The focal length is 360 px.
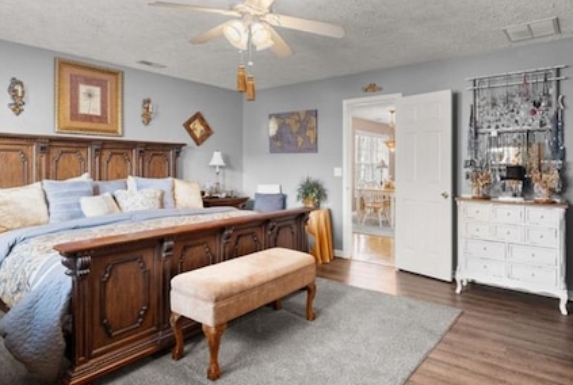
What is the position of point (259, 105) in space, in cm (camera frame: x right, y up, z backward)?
(-42, 149, -608)

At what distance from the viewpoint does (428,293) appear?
143 inches

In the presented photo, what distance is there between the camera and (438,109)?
392 cm

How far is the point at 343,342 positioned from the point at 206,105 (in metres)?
4.30

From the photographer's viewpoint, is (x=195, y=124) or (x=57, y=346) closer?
(x=57, y=346)

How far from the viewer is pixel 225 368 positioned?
7.85ft

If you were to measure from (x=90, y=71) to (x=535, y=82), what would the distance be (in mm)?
5088

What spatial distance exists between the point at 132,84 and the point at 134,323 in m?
3.51

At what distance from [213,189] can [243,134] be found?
1.14 metres

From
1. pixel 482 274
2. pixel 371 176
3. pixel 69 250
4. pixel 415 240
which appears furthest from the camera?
pixel 371 176

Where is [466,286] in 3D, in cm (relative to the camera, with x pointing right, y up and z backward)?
(197, -101, -377)

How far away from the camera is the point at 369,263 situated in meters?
4.83

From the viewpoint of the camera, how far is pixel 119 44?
155 inches

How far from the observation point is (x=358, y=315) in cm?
312

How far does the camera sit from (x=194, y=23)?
3.29 m

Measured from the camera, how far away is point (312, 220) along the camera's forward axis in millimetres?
5052

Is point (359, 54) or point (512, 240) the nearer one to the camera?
point (512, 240)

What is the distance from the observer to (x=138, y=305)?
248 cm

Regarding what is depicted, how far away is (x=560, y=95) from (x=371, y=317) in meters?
2.88

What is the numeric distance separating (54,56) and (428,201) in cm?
458

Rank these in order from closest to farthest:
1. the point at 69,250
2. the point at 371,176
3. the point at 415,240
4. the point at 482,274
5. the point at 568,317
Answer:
the point at 69,250 → the point at 568,317 → the point at 482,274 → the point at 415,240 → the point at 371,176

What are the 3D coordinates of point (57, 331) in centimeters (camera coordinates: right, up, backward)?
(-121, -74, -209)

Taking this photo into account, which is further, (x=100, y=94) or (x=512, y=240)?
(x=100, y=94)
